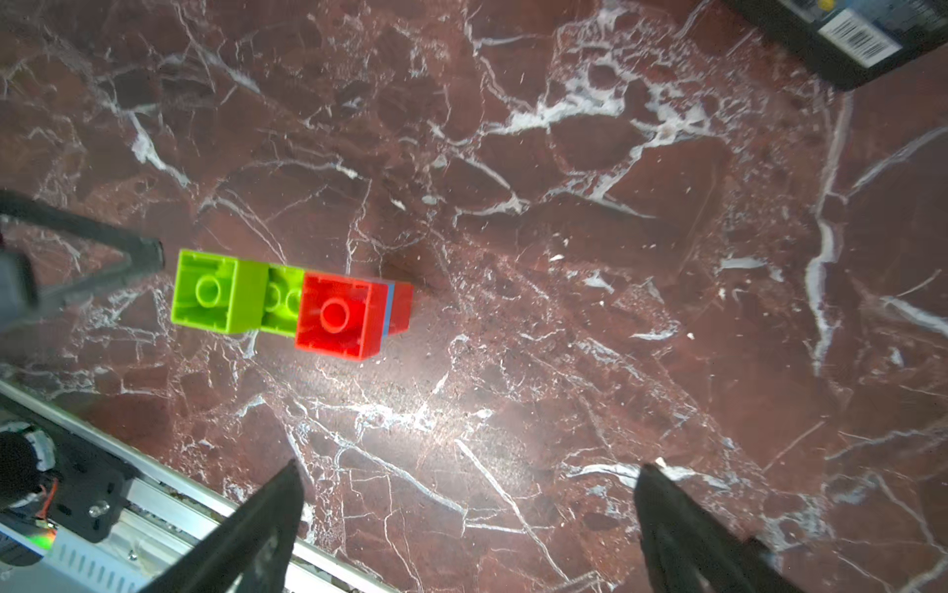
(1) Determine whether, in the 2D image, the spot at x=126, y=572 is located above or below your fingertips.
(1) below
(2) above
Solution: (1) below
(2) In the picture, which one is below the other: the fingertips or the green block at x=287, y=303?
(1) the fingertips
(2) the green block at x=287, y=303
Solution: (1) the fingertips
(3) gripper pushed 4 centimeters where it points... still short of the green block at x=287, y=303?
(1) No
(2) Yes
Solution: (2) Yes
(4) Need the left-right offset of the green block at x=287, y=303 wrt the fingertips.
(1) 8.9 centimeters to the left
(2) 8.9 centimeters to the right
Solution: (1) 8.9 centimeters to the left
